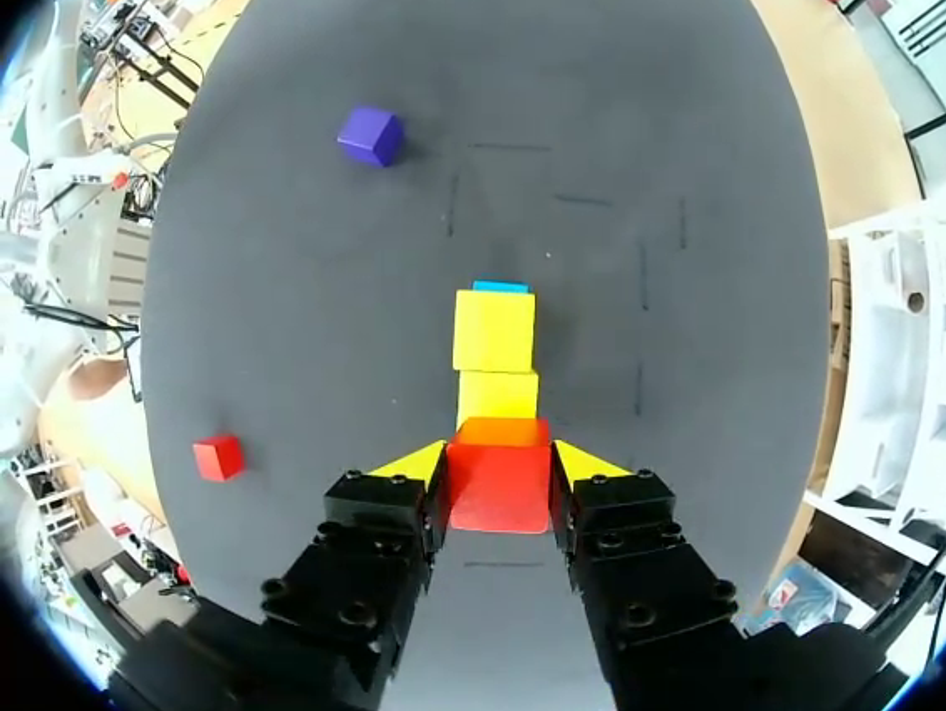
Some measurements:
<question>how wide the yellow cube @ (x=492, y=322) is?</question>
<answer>around 2.9 centimetres</answer>
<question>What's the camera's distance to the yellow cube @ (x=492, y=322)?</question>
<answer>around 13.4 centimetres</answer>
